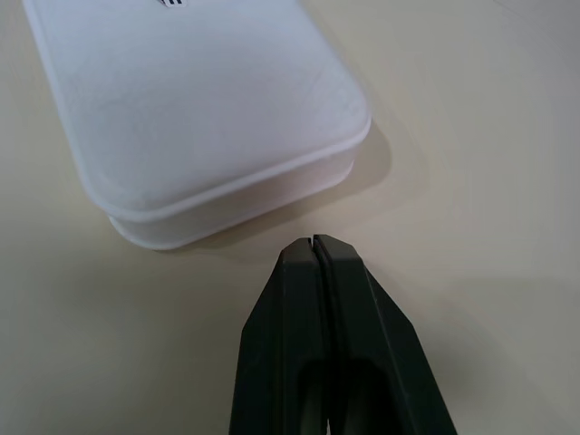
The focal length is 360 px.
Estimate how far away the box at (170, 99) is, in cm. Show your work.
Real span: about 7.6 cm
Endpoints: (66, 135), (330, 46)
Span in pixels = sqrt((330 - 66)^2 + (135 - 46)^2) = 279 px
Distance from the camera = focal length * real span / span in pixels = 360 * 7.6 / 279 = 9.8 cm
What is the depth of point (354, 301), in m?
0.06
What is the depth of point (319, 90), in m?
0.10
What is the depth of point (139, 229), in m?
0.09
